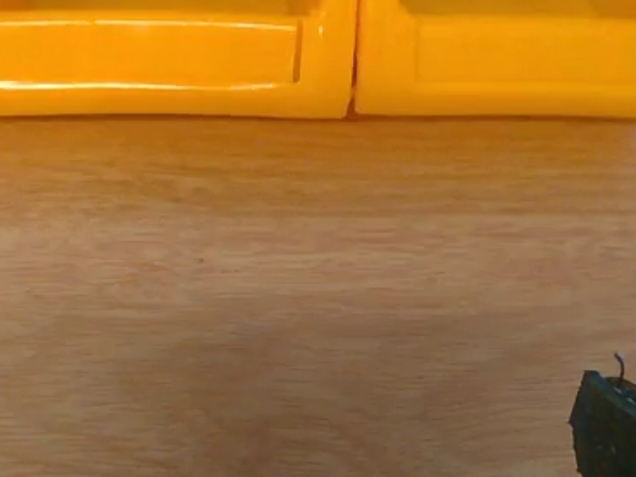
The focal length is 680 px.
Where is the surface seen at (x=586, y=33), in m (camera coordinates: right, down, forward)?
(0.078, -0.060, 0.200)

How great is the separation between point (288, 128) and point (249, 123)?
13 millimetres

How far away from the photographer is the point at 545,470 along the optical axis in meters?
0.17

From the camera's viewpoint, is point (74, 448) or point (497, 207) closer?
point (74, 448)

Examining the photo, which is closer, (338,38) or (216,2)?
(338,38)

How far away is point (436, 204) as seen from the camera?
0.21 m

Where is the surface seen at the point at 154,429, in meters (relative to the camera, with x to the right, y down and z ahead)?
(-0.040, 0.046, 0.166)

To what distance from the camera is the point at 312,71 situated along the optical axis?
189mm

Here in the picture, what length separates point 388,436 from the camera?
17.3 cm

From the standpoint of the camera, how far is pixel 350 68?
19.0 centimetres

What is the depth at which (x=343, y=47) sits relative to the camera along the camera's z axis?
187mm

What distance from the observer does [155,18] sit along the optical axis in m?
0.18

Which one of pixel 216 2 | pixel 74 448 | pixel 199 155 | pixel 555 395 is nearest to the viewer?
pixel 74 448

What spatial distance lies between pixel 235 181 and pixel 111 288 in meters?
0.05

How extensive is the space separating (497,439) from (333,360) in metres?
0.04

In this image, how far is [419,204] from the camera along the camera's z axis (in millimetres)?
213

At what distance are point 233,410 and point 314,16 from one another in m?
0.11

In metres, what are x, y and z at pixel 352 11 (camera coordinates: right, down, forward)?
(0.009, -0.063, 0.184)

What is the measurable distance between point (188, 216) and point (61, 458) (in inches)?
2.96

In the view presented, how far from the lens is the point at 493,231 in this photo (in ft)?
0.69

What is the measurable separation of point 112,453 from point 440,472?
3.07 inches

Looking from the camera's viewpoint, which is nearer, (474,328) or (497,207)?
(474,328)

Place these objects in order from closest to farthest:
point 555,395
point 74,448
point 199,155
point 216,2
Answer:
point 74,448 → point 555,395 → point 199,155 → point 216,2
